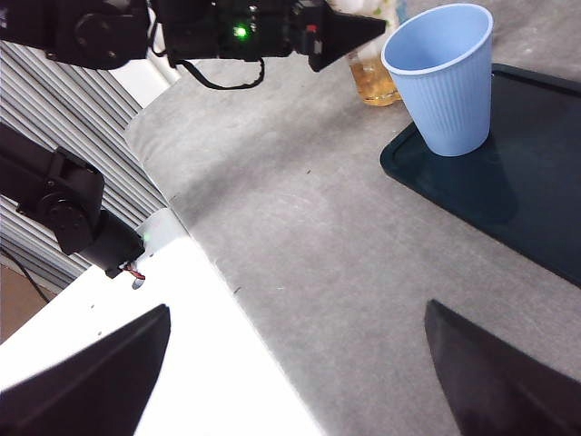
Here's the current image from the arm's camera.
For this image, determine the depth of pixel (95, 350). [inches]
around 3.6 in

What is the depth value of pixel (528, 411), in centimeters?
around 7.6 cm

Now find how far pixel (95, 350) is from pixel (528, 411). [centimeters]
around 9.0 cm

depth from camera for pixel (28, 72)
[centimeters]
around 112.8 cm

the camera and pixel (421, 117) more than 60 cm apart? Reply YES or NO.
NO

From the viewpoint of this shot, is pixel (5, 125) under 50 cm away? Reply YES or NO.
YES

